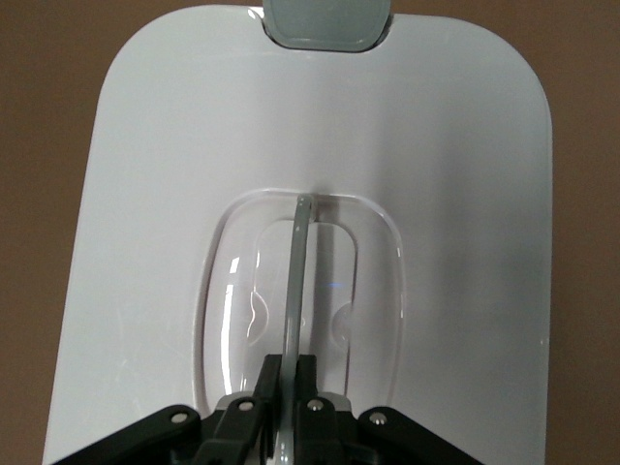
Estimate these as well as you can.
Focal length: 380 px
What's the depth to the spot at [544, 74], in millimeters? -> 301
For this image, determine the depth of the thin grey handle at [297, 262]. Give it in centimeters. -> 16.8
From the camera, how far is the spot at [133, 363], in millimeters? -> 180
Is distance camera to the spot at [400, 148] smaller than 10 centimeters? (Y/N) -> N
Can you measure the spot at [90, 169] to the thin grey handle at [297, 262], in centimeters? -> 11.9
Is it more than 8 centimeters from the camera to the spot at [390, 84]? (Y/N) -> Y
